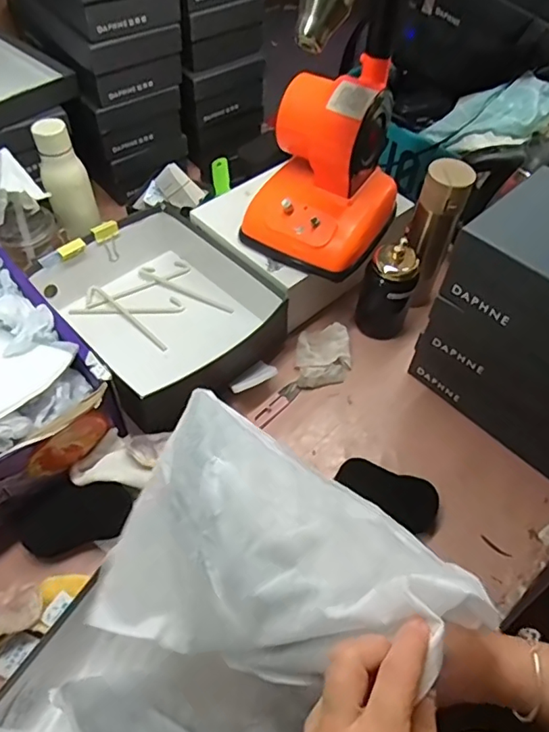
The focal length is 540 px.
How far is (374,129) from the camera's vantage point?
754 mm

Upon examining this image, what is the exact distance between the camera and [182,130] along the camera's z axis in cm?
99.6

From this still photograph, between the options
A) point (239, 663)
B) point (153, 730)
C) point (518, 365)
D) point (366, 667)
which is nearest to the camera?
point (366, 667)

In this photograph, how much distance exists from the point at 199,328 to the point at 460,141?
1.782ft

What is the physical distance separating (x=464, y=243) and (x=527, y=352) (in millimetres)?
143

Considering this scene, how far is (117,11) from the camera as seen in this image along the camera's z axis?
2.604ft

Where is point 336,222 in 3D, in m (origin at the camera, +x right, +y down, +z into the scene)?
(0.088, -0.204, 0.769)

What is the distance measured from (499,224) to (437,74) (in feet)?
1.71

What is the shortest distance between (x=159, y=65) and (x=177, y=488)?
0.75 m

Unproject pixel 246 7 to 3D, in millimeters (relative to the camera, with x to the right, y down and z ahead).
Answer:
(-49, -619, 938)

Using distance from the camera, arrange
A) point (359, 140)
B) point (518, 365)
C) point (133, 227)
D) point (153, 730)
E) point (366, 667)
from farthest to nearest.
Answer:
1. point (133, 227)
2. point (359, 140)
3. point (518, 365)
4. point (153, 730)
5. point (366, 667)

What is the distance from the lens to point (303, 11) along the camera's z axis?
20.60 inches

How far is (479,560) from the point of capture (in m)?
0.66

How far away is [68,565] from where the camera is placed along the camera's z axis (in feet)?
2.08

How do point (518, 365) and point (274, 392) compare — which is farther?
point (274, 392)

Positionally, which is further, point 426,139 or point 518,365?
point 426,139

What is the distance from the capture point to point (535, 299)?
0.56 meters

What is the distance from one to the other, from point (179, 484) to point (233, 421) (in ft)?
0.24

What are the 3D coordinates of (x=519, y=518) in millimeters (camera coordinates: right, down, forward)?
(313, 195, 693)

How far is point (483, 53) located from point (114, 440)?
90.2cm

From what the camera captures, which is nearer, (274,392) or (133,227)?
(274,392)

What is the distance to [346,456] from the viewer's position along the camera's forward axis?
73.7cm

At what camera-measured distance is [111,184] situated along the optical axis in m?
1.00
